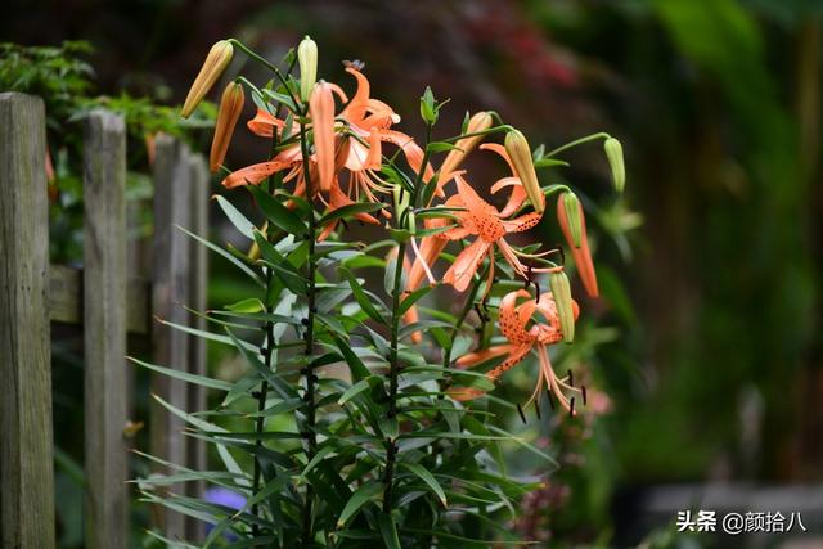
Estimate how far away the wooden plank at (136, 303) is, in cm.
309.9
